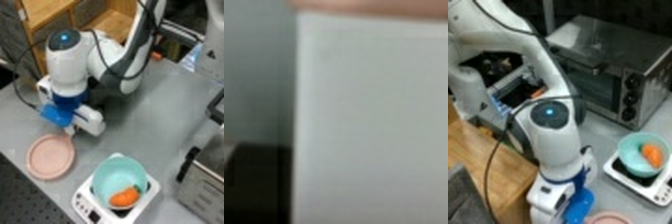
> Estimate how far from the lens pixel (x=278, y=41) is. Use centimeters.
That's 9.3 cm.
> How much distance separates the camera from pixel (x=257, y=68) (centimeters)?
Pixel (x=257, y=68) sits about 9.4 cm away.
> camera to pixel (x=265, y=46) distance pls
Use centimeters.
About 9.3 cm.
> What distance separates pixel (x=444, y=1) from the camera (centimeters)?
7.2 cm from the camera.
> What's the depth of pixel (x=257, y=75) in this frame (centimeters)?
The camera is 9.5 cm from pixel (x=257, y=75).
